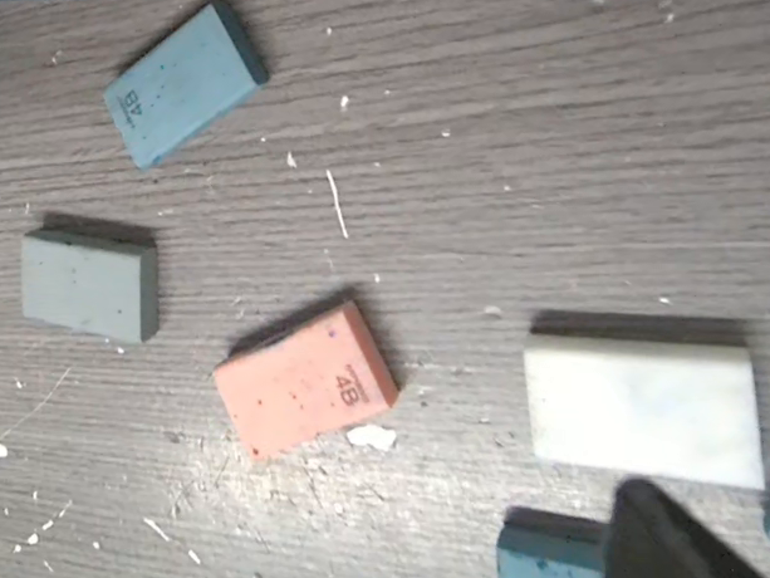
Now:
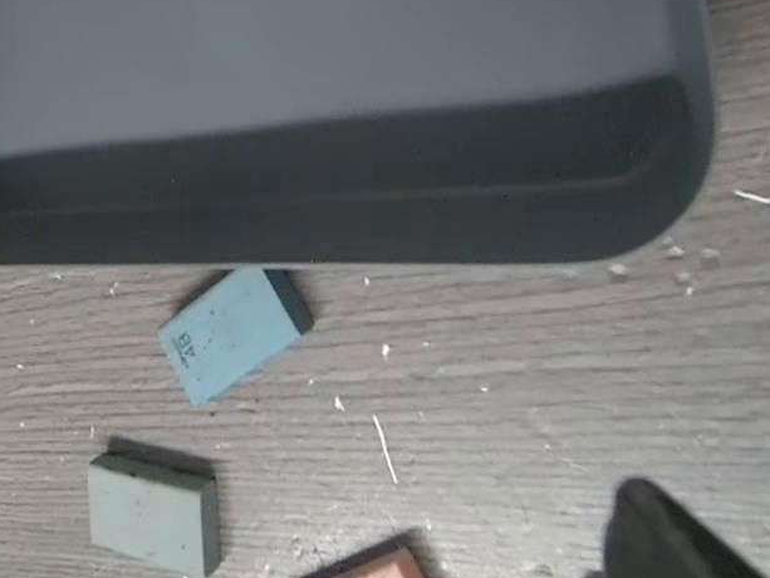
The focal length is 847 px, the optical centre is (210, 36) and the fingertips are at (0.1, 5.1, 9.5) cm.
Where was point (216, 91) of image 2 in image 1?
out of view
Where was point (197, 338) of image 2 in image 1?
[145, 95]
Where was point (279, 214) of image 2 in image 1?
out of view
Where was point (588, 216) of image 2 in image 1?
out of view
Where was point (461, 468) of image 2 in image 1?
[416, 216]
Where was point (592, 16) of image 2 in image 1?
out of view
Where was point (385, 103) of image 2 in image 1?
out of view
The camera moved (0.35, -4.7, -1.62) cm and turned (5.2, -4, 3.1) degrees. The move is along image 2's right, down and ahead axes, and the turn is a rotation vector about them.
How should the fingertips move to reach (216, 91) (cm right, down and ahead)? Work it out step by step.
Same point in image 1: out of view, so can't triangulate
Depth ≈ 26.0 cm
Right of the camera = (x - centre x) * depth / focal length = (216 - 210) * 26.0 / 847 = 0.2 cm
Down from the camera = (y - centre y) * depth / focal length = (91 - 36) * 26.0 / 847 = 1.7 cm
From the fingertips = (right, down, depth) - fingertips = (0.2, 1.7, 26.0) - (0.1, 5.1, 9.5) = (0.1, -3.4, 16.5) cm
Between the fingers? no
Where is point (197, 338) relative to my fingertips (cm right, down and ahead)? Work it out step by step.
Same point in image 1: (145, 95)
Lens distortion: small, but non-square pixels can throw off triangulation
Depth ≈ 25.5 cm
Right of the camera ≈ -0.4 cm
Down from the camera ≈ 8.5 cm
From the fingertips = (right, down, depth) - fingertips = (-0.4, 8.5, 25.5) - (0.1, 5.1, 9.5) = (-0.5, 3.4, 16.0) cm
Between the fingers? no
